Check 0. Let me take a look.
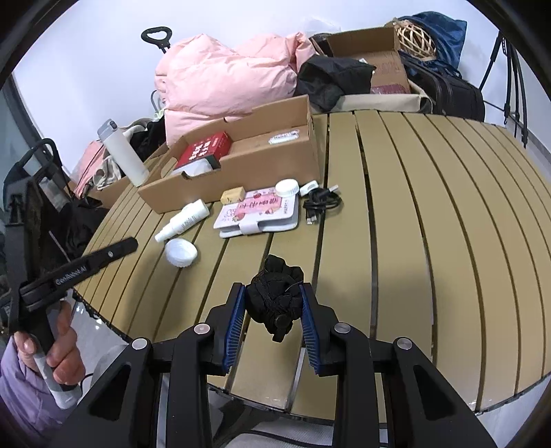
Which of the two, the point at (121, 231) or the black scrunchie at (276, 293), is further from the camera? The point at (121, 231)
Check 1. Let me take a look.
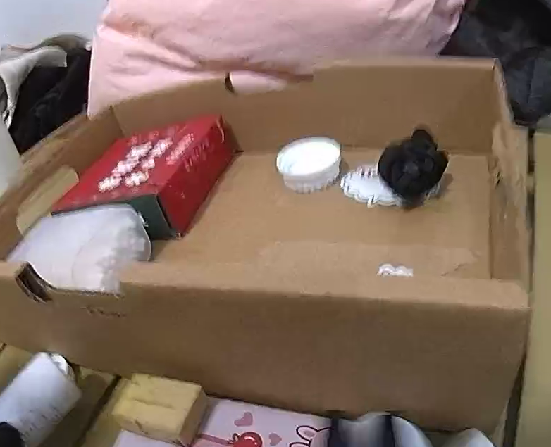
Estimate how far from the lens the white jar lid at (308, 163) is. 27.4cm
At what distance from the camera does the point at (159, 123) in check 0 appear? 67.0cm
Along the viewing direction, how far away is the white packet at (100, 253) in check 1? 22.6cm
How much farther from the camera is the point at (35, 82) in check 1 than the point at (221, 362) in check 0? 59.2cm
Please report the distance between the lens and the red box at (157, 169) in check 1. 28.4cm
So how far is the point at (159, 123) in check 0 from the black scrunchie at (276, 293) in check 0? 86.0cm
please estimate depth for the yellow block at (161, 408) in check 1 14.3cm
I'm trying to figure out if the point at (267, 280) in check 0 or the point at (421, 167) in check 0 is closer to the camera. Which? The point at (267, 280) in check 0
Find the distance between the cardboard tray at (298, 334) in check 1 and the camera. 12.0cm
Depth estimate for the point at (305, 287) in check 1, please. 11.0cm
